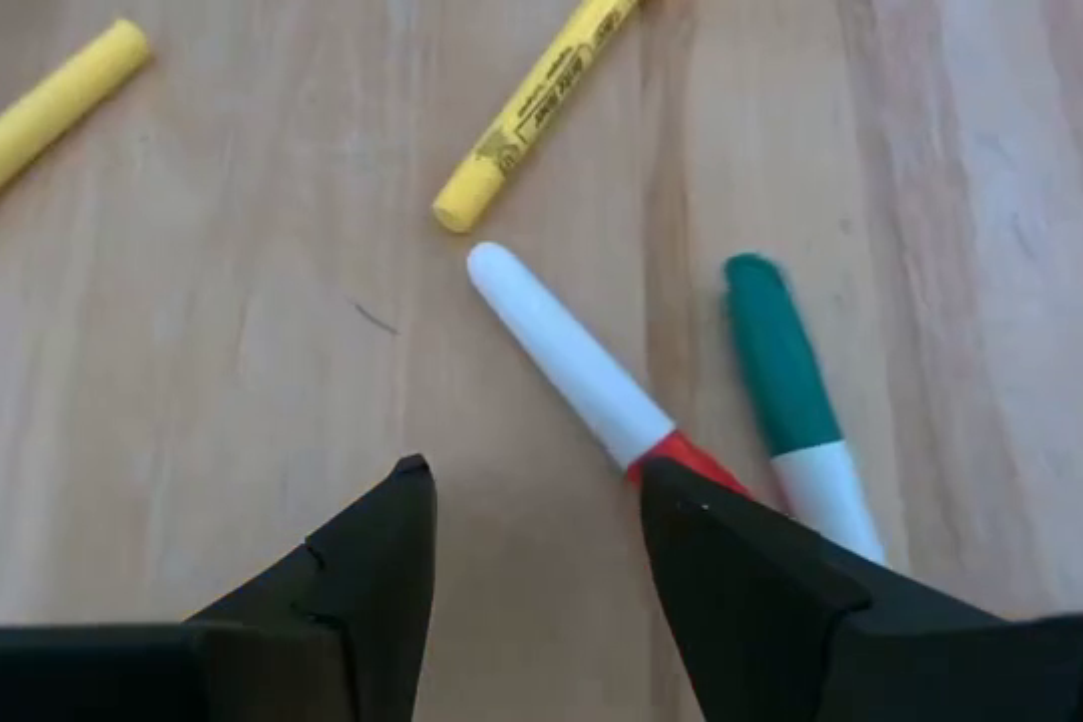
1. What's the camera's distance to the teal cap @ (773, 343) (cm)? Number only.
12
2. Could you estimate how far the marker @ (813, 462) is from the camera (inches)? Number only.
4
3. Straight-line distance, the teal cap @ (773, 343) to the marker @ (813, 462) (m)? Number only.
0.02
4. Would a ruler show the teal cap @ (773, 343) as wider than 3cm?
No.
